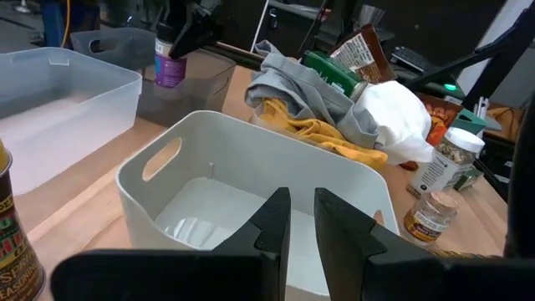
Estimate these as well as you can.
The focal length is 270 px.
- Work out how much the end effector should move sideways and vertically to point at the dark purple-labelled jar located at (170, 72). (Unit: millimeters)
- 166mm left and 30mm up in the end effector's frame.
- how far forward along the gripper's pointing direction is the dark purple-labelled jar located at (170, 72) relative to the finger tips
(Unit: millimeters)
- About 337mm along the axis.
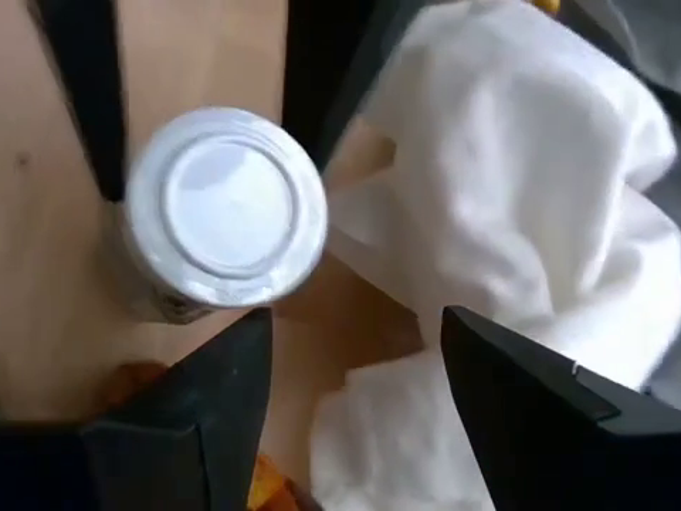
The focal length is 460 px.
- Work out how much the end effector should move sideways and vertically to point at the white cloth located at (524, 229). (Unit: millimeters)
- 51mm right and 16mm up in the end effector's frame.
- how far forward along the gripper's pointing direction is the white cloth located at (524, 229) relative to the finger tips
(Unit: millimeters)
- About 31mm along the axis.
